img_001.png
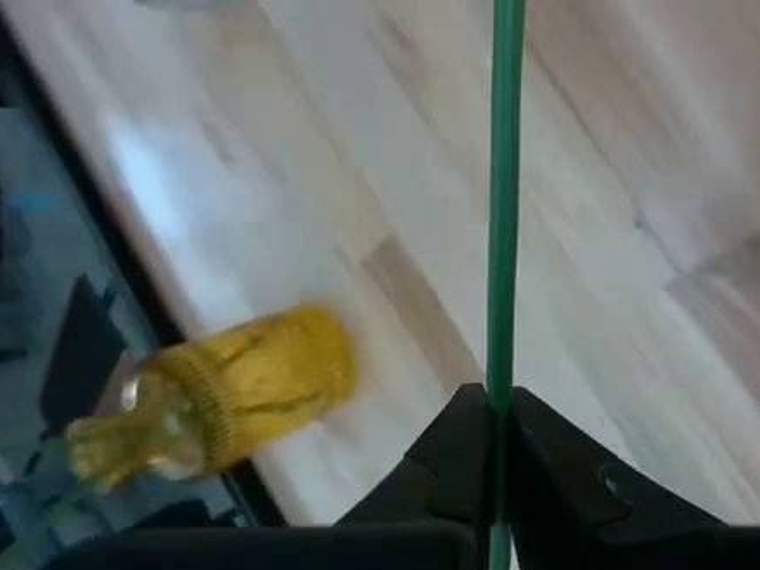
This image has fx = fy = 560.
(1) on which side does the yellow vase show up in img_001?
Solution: left
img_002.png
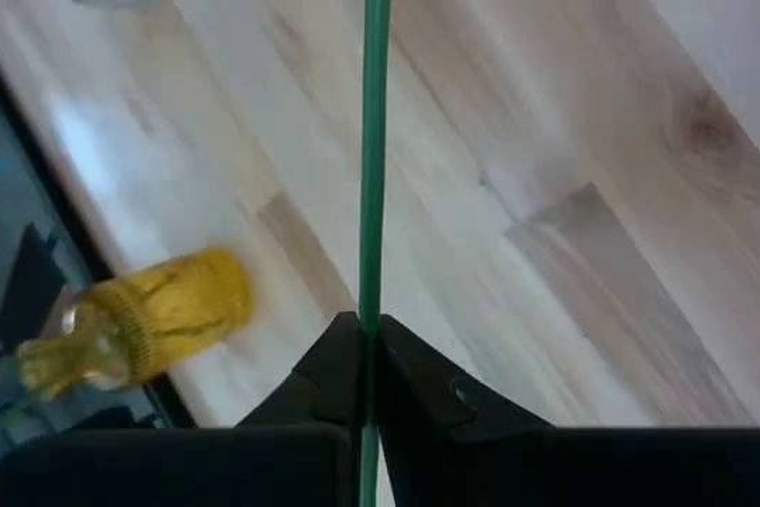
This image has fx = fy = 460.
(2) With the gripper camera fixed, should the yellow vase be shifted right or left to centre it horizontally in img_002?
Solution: right
